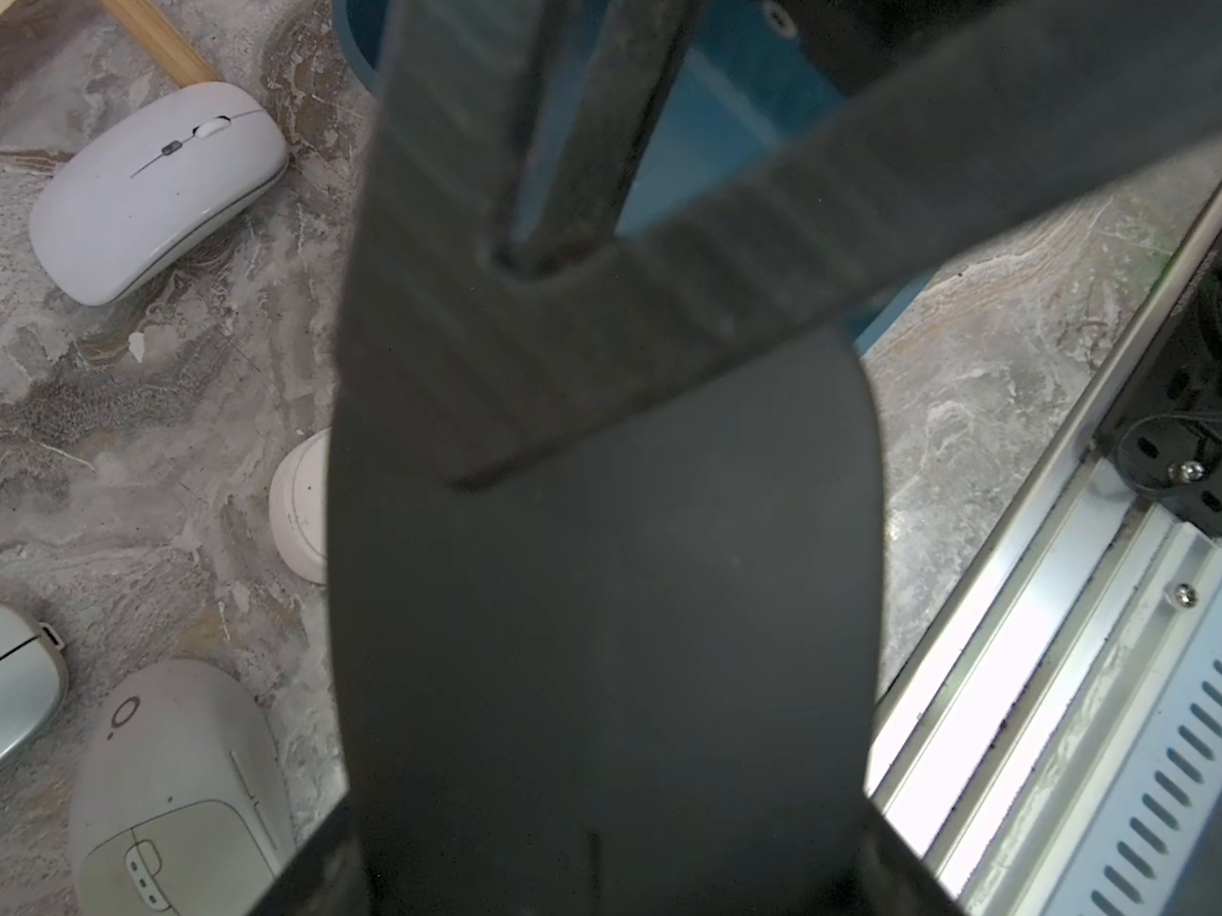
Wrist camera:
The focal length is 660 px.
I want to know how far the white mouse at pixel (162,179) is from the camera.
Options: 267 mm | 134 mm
267 mm
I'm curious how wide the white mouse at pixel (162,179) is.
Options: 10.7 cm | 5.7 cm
5.7 cm
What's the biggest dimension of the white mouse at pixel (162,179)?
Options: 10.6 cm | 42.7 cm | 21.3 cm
10.6 cm
